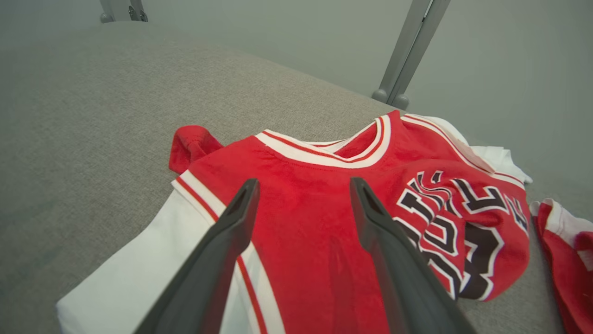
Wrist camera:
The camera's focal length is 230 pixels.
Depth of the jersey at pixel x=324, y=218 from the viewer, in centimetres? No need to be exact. Approx. 17cm
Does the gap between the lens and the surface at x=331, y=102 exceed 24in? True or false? False
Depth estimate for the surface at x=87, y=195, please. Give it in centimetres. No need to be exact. Approx. 17cm
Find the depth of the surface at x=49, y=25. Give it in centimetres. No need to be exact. Approx. 53cm
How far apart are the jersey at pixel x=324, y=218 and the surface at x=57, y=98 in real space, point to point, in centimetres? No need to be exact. Approx. 32cm
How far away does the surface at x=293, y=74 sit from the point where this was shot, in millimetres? Approx. 346mm
